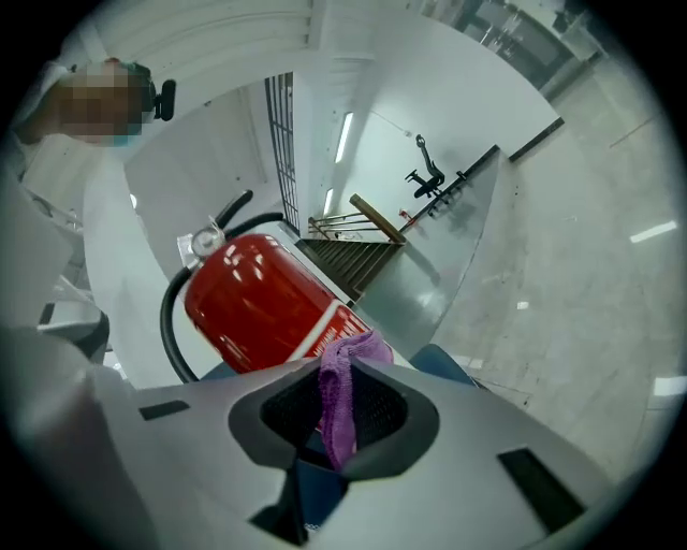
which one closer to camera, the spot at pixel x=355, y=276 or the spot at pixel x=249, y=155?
The spot at pixel x=355, y=276

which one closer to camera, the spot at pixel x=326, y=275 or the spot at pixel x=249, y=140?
The spot at pixel x=326, y=275

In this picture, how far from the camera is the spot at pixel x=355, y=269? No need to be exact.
About 9 feet

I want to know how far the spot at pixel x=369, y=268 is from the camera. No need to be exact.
About 9 feet

